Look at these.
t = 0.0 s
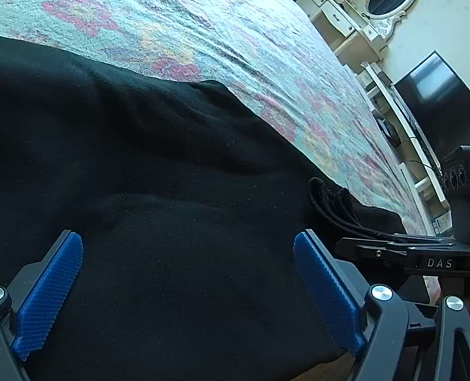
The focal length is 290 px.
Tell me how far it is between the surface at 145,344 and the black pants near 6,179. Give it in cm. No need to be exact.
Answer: Somewhere around 9cm.
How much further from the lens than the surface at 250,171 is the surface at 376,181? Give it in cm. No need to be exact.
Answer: Just about 34cm.
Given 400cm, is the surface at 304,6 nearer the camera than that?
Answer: yes
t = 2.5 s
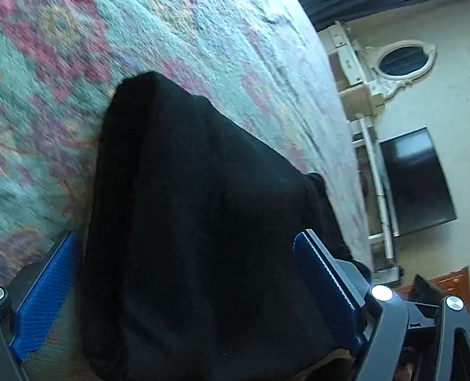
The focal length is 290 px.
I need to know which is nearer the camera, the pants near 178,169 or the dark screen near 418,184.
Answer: It looks like the pants is nearer.
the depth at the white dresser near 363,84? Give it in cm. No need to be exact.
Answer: About 237cm.
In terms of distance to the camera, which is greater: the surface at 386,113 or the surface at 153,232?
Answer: The surface at 386,113 is the farther one.
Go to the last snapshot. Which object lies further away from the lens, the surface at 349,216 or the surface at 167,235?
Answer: My answer is the surface at 349,216.
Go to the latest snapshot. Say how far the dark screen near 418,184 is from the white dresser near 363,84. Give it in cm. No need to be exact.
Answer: Best guess: 104cm.
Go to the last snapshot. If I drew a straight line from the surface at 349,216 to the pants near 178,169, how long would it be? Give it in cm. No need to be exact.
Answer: Estimated: 70cm.
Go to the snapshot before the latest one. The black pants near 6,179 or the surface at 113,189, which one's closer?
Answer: The black pants near 6,179 is nearer.
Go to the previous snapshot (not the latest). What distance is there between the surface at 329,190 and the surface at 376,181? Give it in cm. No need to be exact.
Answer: Looks like 34cm.
